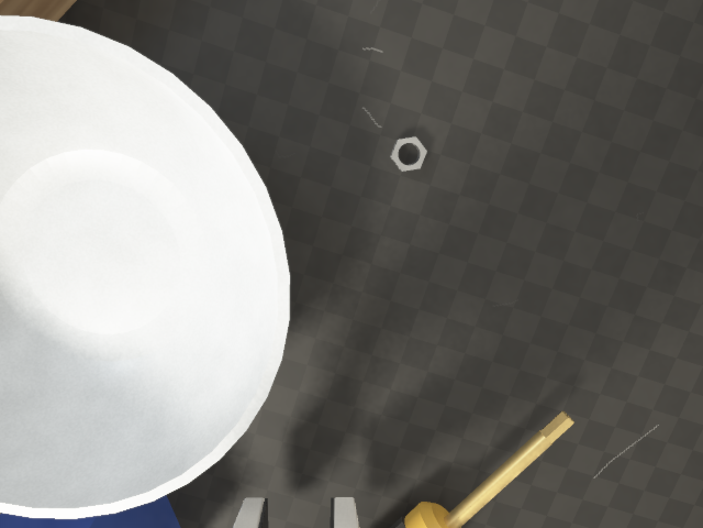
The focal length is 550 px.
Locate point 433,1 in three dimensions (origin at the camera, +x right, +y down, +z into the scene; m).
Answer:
(0.024, -0.078, 0.164)

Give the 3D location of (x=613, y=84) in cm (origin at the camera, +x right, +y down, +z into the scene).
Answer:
(8.0, -5.5, 17.0)

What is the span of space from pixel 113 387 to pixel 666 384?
185mm

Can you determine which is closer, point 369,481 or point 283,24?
point 283,24

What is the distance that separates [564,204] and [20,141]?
0.17m

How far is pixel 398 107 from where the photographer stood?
170 mm

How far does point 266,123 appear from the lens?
17.1 cm

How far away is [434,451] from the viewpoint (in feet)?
0.64

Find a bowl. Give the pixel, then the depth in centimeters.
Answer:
(124,277), 17.6 centimeters

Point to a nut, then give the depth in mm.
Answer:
(419,158), 169 mm

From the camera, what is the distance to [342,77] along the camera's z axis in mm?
168

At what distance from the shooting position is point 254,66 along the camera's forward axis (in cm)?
16.7

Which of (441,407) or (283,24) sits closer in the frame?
(283,24)

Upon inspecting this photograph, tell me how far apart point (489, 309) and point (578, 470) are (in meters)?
0.07

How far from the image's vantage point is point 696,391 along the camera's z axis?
19.1cm

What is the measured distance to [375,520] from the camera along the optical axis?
200mm

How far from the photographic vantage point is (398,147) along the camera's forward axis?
0.550 ft

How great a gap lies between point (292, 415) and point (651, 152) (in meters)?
0.14
